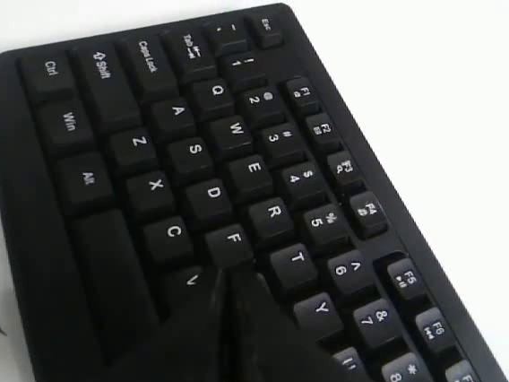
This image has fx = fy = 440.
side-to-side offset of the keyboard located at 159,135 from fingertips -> Left 24 millimeters.
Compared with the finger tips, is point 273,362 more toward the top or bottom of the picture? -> Bottom.
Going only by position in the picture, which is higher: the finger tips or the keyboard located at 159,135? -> The keyboard located at 159,135.
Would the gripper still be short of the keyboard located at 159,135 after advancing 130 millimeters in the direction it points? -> No.
